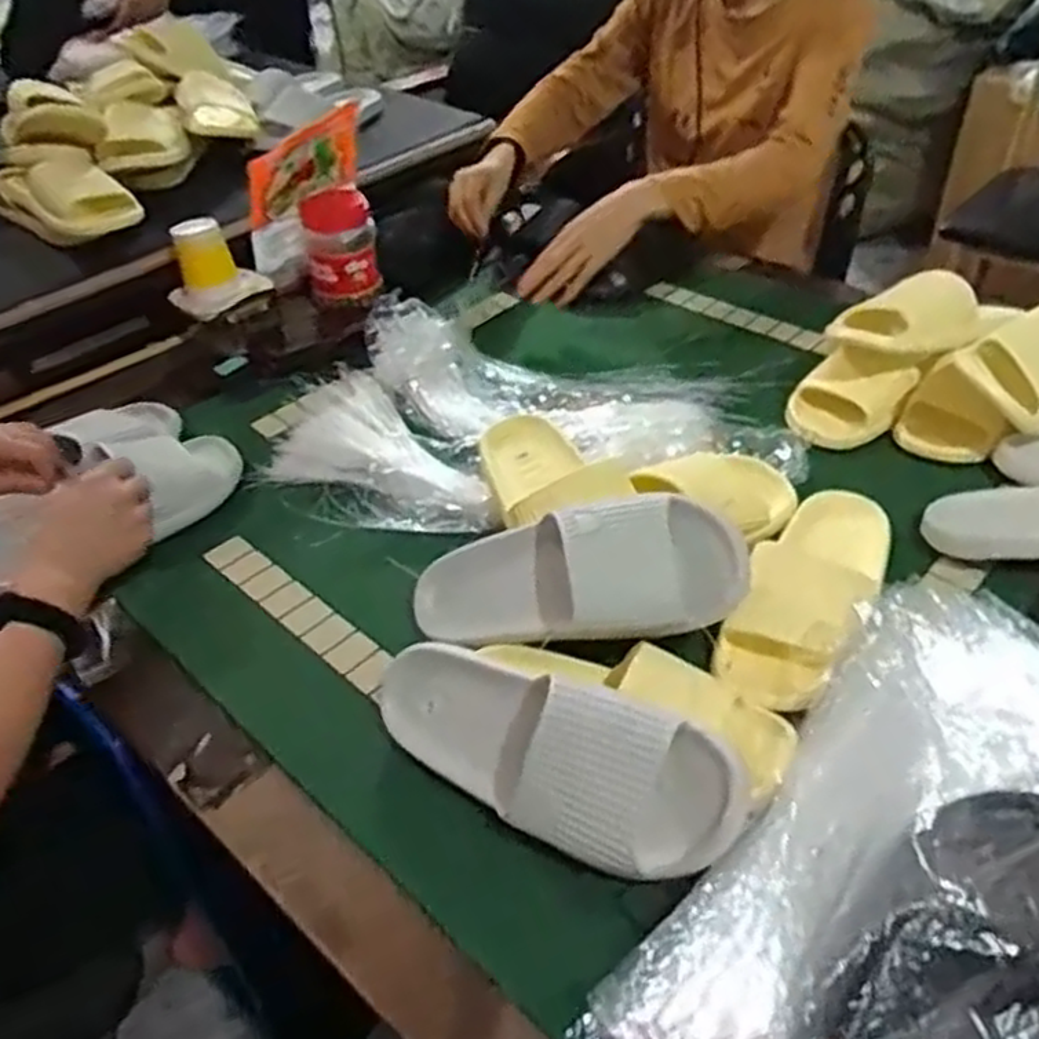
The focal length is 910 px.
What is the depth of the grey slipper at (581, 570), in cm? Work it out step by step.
Edges: (417, 579), (748, 564)
Actual size parallel to the image plane ≈ 25.7 cm
Size in pixels = √((748 - 417)² + (579 - 564)²) = 331 px
Depth = focal length · actual size / size in pixels = 910 · 25.7 / 331 = 70.7 cm
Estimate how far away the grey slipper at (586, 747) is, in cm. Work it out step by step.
Edges: (380, 686), (741, 831)
Actual size parallel to the image plane ≈ 25.6 cm
Size in pixels = √((741 - 380)² + (831 - 686)²) = 389 px
Depth = focal length · actual size / size in pixels = 910 · 25.6 / 389 = 59.9 cm
